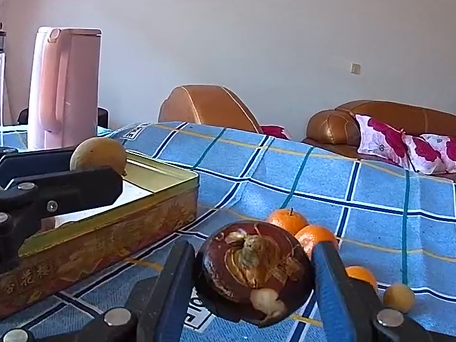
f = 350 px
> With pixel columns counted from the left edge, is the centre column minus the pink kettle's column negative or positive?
positive
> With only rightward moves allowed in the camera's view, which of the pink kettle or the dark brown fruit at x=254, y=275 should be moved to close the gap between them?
the pink kettle
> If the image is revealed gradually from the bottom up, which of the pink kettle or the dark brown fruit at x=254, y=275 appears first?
the dark brown fruit
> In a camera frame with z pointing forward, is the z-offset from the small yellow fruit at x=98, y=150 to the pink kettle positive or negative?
positive
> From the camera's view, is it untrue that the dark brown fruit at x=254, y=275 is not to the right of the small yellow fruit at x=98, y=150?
yes
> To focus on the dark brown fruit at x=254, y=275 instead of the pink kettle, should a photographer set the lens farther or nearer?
nearer
